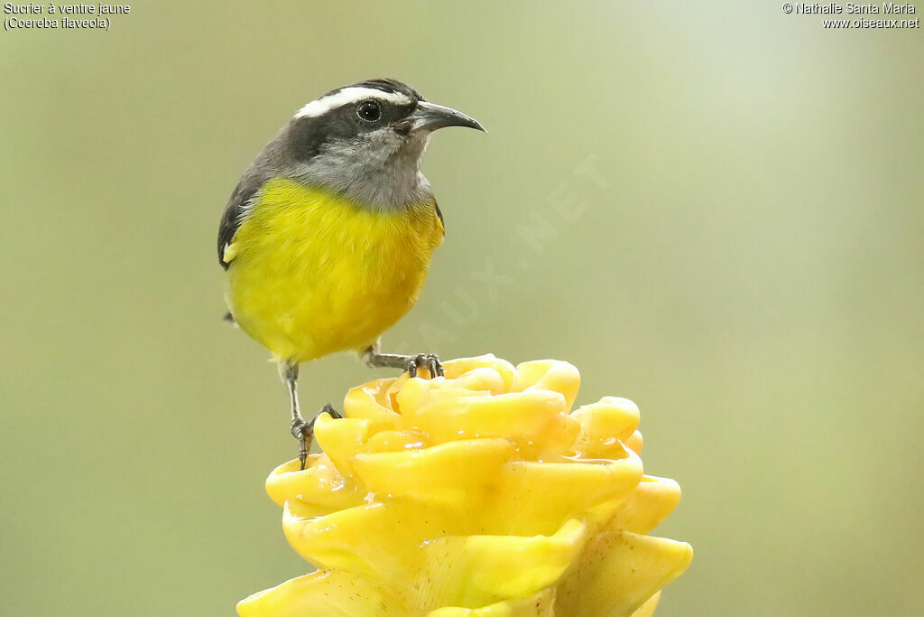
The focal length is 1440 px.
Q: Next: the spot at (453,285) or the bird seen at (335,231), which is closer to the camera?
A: The bird seen at (335,231) is closer to the camera.
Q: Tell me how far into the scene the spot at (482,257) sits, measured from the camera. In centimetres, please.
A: I'd estimate 32 centimetres.
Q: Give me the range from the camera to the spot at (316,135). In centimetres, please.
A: I'd estimate 26 centimetres.
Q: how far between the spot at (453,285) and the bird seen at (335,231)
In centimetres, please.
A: roughly 7 centimetres
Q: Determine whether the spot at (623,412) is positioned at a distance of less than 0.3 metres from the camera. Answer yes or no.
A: Yes
